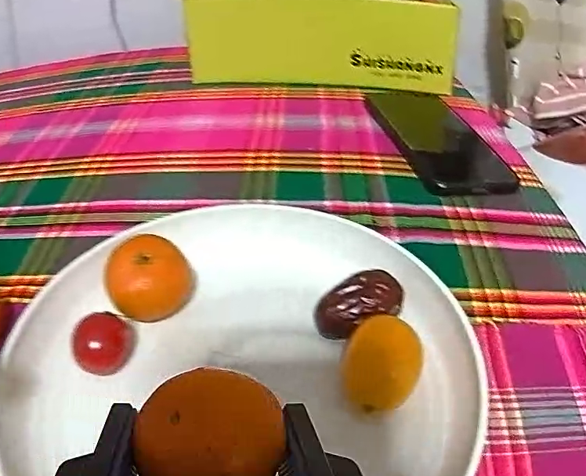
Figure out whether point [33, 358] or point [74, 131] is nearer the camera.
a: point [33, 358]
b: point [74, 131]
a
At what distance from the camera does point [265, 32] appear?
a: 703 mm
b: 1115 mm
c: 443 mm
c
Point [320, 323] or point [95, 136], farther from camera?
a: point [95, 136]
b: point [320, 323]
a
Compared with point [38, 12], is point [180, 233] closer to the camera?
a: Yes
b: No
a
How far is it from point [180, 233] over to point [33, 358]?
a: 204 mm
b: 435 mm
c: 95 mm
c
